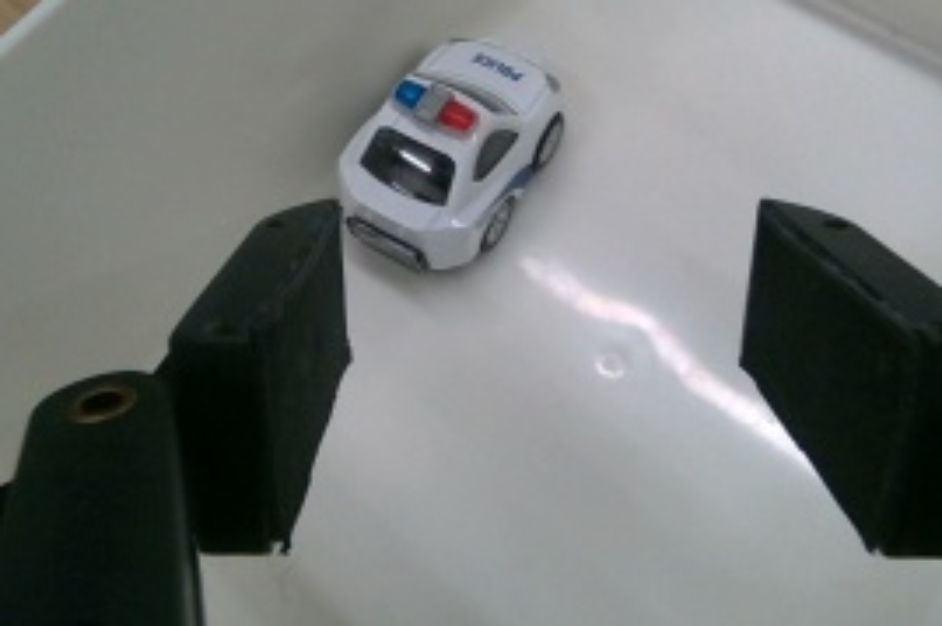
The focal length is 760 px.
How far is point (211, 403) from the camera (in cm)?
6.9
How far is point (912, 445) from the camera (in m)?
0.071
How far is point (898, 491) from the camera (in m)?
0.072
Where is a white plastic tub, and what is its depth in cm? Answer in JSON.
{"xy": [863, 29], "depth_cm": 21.3}
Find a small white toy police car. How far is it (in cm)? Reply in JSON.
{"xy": [442, 159], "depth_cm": 17.6}
